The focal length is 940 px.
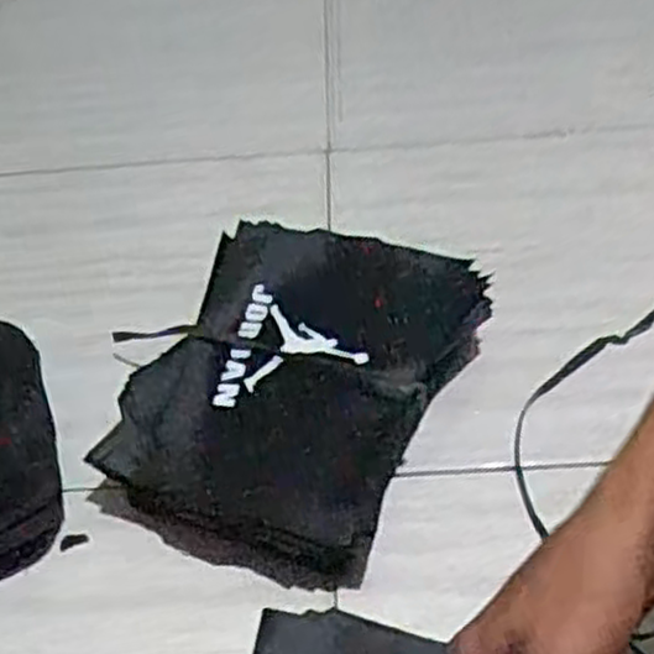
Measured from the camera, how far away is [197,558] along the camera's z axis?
607mm

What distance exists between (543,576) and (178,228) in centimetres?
56.6

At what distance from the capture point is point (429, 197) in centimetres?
89.2

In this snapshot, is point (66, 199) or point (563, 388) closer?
point (563, 388)

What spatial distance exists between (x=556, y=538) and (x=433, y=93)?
833 mm

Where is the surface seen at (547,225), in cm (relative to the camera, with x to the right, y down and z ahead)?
(19.8, -8.6, 88.2)

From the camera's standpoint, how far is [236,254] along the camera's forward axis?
730 mm

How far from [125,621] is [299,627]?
12.7 centimetres

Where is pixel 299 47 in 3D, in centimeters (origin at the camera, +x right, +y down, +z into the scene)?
(-3.0, -28.9, 106.9)

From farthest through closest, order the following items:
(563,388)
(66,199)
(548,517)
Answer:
(66,199) > (563,388) > (548,517)

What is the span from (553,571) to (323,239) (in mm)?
409

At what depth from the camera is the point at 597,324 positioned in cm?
73.6

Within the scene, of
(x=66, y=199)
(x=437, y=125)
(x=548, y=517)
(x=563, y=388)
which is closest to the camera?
(x=548, y=517)

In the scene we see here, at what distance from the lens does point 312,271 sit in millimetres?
713

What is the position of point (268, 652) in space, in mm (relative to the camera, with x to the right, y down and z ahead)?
(-33, 187, 519)

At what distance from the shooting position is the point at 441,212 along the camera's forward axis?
888 mm

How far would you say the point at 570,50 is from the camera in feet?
3.995

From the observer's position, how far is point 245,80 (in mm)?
1055

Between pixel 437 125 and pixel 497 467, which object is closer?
pixel 497 467

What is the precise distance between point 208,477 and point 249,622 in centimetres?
11.0

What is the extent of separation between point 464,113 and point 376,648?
0.809 meters

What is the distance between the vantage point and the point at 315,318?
26.67 inches
